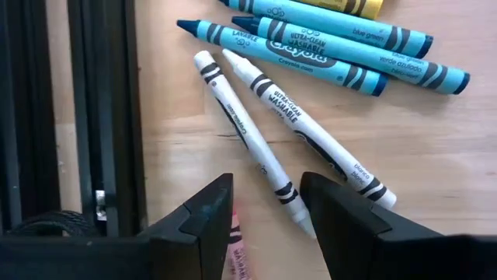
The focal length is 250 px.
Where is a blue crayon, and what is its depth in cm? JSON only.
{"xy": [331, 70], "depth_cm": 9.7}
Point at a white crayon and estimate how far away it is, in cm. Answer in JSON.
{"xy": [359, 179], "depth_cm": 9.9}
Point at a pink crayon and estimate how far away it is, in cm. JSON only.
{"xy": [237, 256], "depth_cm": 11.5}
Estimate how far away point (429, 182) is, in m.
0.10
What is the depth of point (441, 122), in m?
0.10
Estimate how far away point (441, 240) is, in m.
0.04
